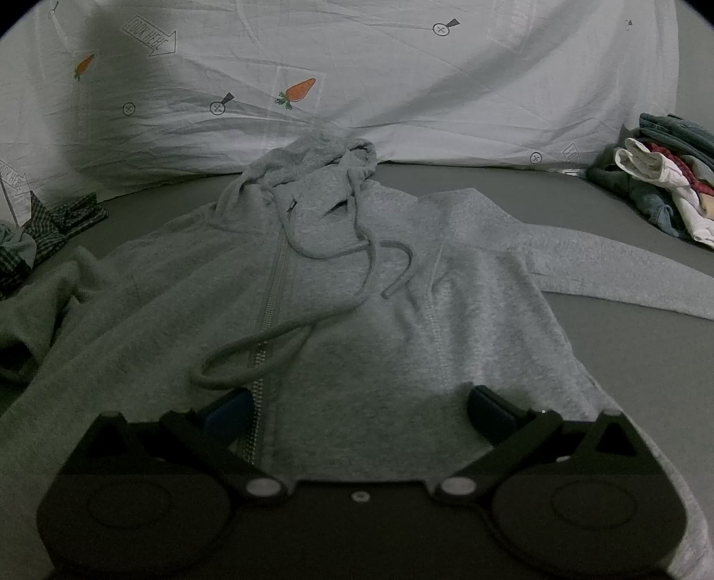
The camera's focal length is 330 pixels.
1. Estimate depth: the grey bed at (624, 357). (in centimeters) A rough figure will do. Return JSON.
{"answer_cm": 18}
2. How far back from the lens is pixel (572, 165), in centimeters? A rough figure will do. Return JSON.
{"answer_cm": 54}
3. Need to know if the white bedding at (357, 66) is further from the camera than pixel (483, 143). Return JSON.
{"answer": false}
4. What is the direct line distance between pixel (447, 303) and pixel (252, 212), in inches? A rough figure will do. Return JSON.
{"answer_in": 9}
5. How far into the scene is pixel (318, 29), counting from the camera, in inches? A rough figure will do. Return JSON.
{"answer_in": 15}
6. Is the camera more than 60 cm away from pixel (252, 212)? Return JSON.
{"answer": false}
